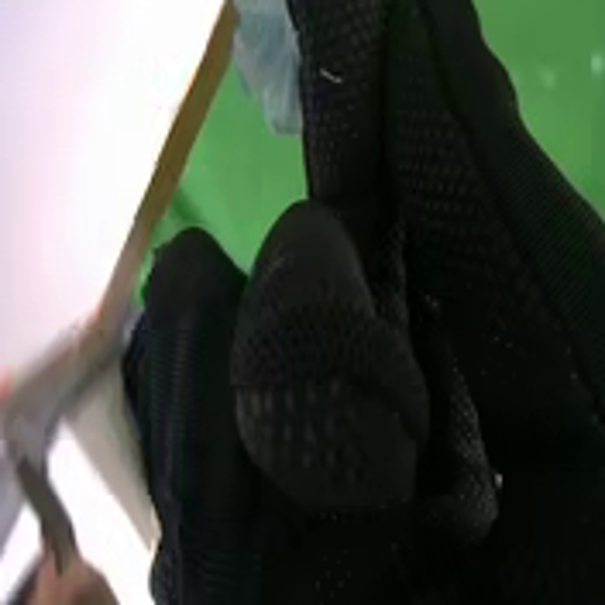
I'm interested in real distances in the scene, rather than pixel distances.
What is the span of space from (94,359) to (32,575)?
90.4cm

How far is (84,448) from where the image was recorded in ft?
8.635

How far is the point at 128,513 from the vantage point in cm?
267.8

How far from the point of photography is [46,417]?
247.4cm

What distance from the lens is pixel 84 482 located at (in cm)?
262.8

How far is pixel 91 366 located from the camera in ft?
8.782

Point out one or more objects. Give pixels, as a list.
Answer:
- pale-blue flower (262, 42)

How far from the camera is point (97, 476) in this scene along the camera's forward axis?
8.652 feet

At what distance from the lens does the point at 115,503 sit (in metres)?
2.655

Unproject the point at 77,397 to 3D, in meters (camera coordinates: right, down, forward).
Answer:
(-1.518, 0.356, 2.694)

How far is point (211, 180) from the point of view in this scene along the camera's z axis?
4.209 feet

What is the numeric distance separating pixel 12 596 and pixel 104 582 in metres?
0.380

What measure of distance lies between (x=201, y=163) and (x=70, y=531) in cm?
137.2

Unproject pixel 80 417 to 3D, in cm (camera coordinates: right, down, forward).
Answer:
(-147.8, 43.0, 266.6)
